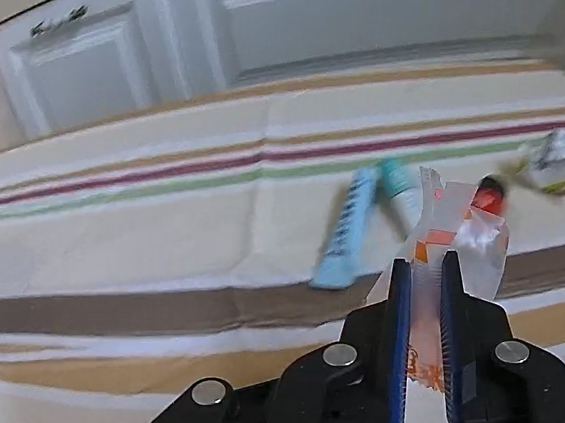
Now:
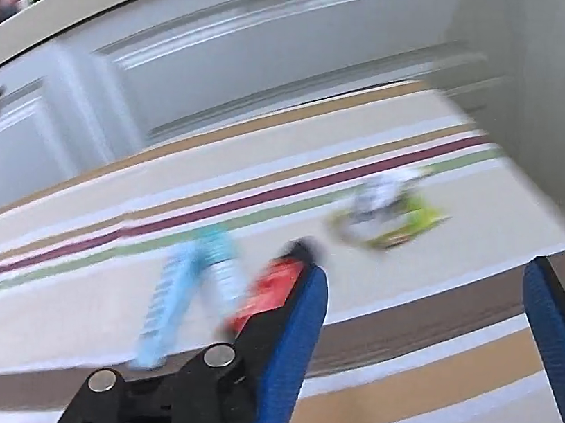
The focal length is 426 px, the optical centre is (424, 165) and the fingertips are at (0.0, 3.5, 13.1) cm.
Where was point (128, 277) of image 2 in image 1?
[284, 199]
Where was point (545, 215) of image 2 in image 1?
out of view
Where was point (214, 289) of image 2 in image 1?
[403, 215]
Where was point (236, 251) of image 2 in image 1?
[416, 182]
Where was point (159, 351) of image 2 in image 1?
[345, 271]
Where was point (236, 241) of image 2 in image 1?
[414, 174]
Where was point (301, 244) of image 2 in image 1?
[493, 180]
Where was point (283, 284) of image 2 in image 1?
[491, 211]
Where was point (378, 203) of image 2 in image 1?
[562, 155]
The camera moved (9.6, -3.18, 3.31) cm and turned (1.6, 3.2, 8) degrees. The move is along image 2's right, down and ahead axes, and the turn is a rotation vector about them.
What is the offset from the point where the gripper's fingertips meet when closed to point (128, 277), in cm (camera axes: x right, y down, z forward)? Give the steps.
Same point in image 1: (284, 199)
Lens distortion: too large to triangulate
Depth by eye ≈ 22.9 cm
Right of the camera ≈ -20.0 cm
Down from the camera ≈ 7.6 cm
Offset = (right, down, depth) - fingertips = (-20.0, 7.6, 22.9) - (0.0, 3.5, 13.1) = (-20.0, 4.1, 9.8) cm
Between the fingers? no
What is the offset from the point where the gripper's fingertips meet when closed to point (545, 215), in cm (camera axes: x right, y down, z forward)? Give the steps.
Same point in image 1: out of view, so can't triangulate
Depth by eye ≈ 25.0 cm
Right of the camera ≈ 7.3 cm
Down from the camera ≈ 3.0 cm
Offset = (right, down, depth) - fingertips = (7.3, 3.0, 25.0) - (0.0, 3.5, 13.1) = (7.3, -0.5, 11.9) cm
Between the fingers? no
